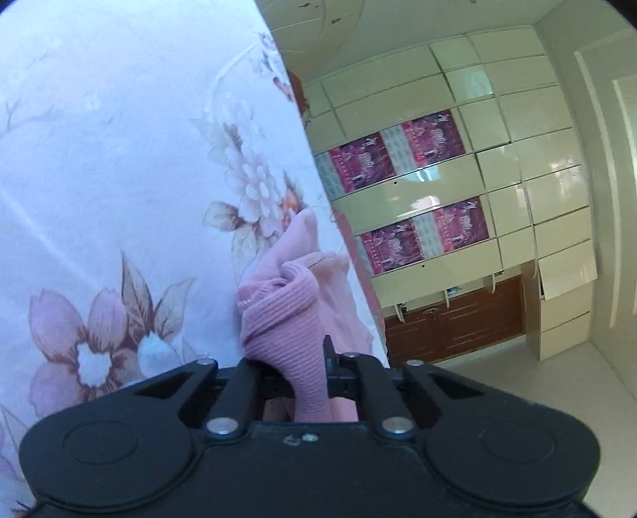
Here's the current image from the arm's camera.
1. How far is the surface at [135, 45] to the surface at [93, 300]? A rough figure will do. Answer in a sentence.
Measured point to point, the surface at [135, 45] and the surface at [93, 300] are 14 centimeters apart.
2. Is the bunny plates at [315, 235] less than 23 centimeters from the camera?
I don't see any bunny plates in this image.
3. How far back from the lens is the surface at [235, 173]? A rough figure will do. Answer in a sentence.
The estimated depth of the surface at [235, 173] from the camera is 18 centimeters.
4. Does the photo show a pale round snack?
No
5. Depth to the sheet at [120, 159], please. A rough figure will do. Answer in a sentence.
The sheet at [120, 159] has a depth from the camera of 10 centimeters.
